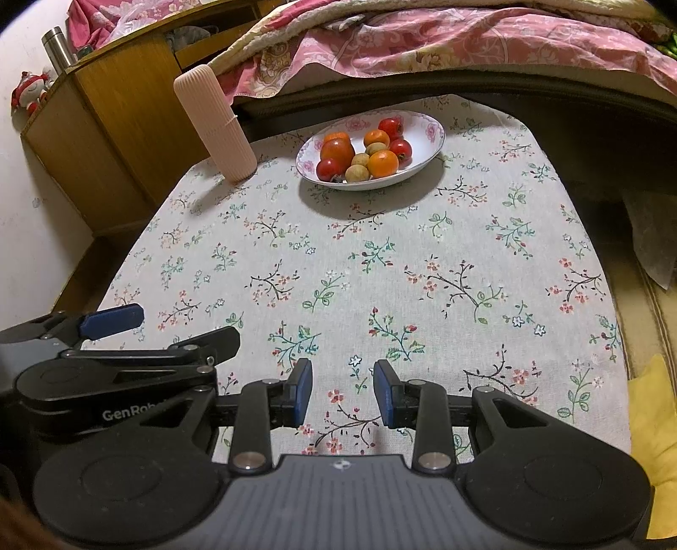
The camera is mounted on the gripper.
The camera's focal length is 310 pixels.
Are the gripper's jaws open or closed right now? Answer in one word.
Open
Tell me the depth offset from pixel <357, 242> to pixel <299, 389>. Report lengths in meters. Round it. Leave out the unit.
-0.19
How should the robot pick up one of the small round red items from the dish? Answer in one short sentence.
Close the jaws gently around its sides so it doesn't get squashed, then lift it straight up.
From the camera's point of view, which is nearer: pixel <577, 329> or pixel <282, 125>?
pixel <577, 329>
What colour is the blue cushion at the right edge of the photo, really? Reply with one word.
Yellow
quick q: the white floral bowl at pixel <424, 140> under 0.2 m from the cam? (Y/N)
N
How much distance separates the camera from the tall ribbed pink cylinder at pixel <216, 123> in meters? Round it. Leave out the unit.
0.36
